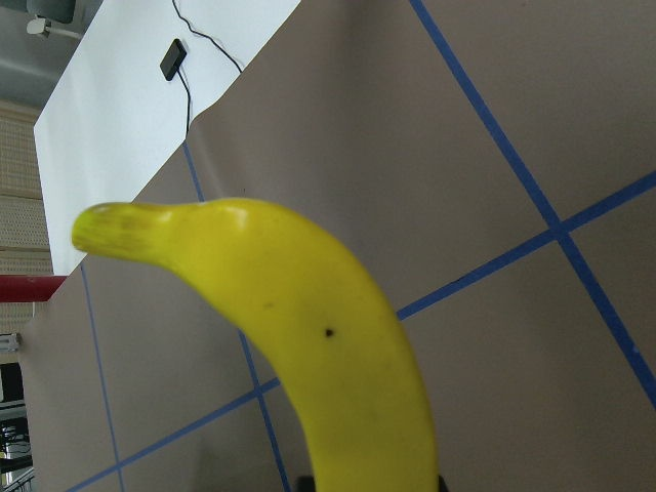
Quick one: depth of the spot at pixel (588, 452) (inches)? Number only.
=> 14.1
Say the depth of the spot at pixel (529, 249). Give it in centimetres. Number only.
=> 39.4
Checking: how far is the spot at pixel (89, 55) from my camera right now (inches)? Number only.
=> 48.9
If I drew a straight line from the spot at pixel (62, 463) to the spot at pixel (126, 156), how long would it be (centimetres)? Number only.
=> 66.5
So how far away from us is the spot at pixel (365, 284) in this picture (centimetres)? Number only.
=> 13.0
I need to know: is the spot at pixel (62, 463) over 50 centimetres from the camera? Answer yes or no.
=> yes
